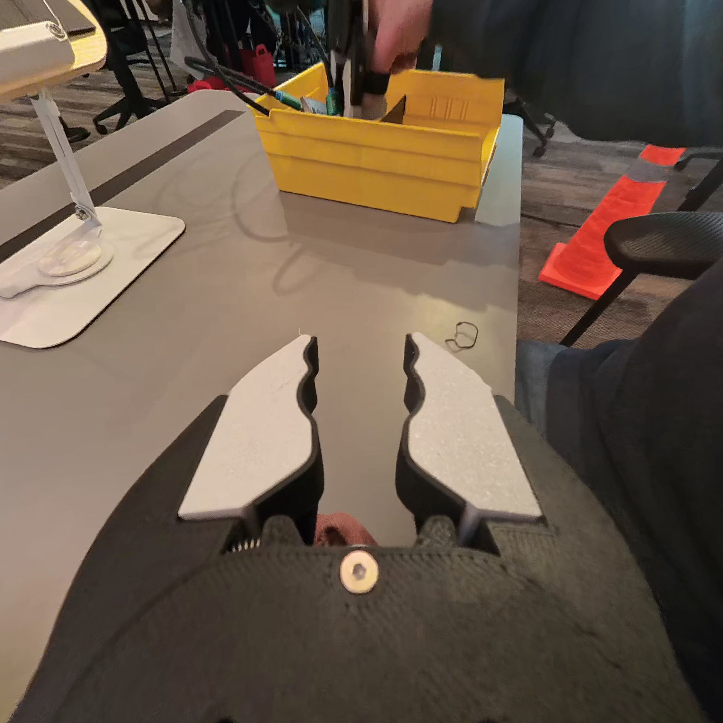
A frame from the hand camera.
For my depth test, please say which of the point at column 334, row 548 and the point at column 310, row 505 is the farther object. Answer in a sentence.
Of the point at column 334, row 548 and the point at column 310, row 505, the more remote from the camera is the point at column 310, row 505.

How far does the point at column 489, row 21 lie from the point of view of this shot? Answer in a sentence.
The point at column 489, row 21 sits 0.282 m from the camera.

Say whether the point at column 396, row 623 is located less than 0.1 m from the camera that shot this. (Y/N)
Y

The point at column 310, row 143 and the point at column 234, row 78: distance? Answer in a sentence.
Measured in 3D, the distance from the point at column 310, row 143 to the point at column 234, row 78 is 0.106 m.

